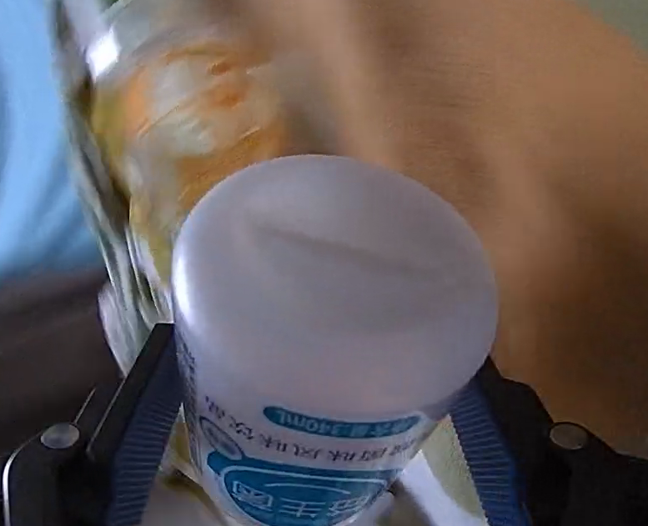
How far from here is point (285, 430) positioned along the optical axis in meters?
0.08

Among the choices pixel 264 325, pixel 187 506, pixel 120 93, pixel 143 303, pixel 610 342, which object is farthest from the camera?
pixel 187 506

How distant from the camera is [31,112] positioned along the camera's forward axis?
3.100 feet

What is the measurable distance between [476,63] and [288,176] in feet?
0.15

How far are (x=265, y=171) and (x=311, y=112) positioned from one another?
0.07 meters

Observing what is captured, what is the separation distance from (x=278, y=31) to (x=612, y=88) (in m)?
0.12

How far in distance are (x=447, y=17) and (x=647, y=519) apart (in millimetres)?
102

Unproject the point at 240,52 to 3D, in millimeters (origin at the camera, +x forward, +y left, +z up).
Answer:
(189, 33, 83)

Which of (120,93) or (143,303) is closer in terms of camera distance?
(120,93)

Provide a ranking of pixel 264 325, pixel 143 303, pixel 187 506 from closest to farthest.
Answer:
pixel 264 325 < pixel 143 303 < pixel 187 506

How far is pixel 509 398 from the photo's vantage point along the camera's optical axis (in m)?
0.09

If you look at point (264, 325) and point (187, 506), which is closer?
point (264, 325)

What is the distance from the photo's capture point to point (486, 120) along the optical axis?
0.330ft

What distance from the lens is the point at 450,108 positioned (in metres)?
0.11

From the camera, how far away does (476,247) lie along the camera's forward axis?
90mm

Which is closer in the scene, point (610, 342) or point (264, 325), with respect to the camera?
point (264, 325)

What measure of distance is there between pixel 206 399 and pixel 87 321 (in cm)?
106.3

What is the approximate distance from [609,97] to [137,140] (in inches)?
6.24

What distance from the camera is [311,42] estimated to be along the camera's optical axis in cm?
14.2

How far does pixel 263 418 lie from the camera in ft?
0.25

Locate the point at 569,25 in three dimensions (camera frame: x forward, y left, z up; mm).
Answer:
(73, -42, 39)

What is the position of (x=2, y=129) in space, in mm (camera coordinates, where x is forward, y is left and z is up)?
(928, 699, 272)

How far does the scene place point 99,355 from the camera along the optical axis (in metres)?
1.06
